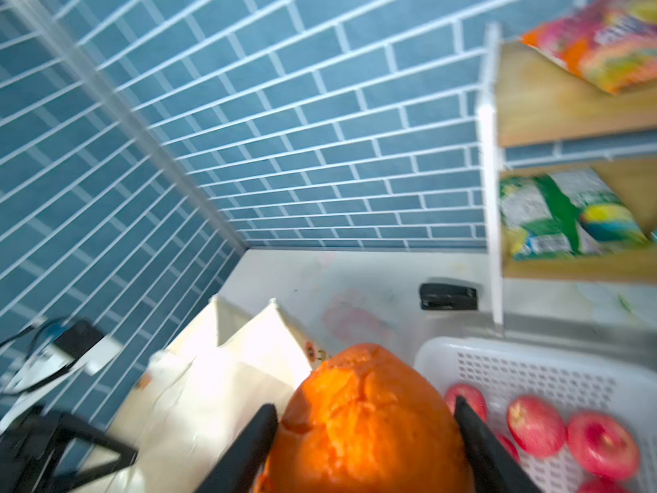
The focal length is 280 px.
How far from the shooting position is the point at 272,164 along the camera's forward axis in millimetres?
664

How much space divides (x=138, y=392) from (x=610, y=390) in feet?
1.742

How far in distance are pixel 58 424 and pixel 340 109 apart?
496 millimetres

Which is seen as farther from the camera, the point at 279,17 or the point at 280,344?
the point at 279,17

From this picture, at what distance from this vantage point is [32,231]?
0.600 meters

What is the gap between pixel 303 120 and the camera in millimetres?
544

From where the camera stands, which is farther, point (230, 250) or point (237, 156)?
point (230, 250)

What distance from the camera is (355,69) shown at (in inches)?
17.16

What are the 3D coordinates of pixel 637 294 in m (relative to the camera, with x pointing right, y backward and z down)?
(0.481, -0.375, 0.069)

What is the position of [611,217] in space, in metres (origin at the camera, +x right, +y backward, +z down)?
(0.324, -0.283, -0.032)

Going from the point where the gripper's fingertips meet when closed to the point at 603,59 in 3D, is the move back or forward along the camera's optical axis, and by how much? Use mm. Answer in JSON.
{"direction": "forward", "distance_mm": 93}

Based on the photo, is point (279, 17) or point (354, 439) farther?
point (279, 17)

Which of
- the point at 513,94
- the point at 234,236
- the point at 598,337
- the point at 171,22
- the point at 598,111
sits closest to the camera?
the point at 598,111

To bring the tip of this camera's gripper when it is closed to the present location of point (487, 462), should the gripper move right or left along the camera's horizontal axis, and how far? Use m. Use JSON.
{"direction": "right", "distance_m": 0.029}

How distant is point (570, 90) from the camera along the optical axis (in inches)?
8.66

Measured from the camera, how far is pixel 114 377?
0.696 m

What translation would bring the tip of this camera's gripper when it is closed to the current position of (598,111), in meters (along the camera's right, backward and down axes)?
(0.194, -0.099, -0.150)

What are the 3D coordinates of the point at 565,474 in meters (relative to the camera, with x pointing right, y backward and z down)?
(0.284, -0.290, 0.255)

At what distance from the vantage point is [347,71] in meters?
0.443

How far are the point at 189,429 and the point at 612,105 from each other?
510mm

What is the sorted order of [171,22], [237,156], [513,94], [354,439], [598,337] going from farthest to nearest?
[237,156] → [171,22] → [598,337] → [513,94] → [354,439]

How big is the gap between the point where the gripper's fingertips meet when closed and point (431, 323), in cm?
45.0

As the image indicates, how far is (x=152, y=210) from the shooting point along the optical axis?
0.774 m

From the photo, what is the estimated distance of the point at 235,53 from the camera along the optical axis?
0.508m

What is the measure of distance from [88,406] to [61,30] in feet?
2.376

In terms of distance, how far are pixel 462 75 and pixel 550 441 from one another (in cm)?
44.5

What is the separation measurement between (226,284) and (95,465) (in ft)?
1.930
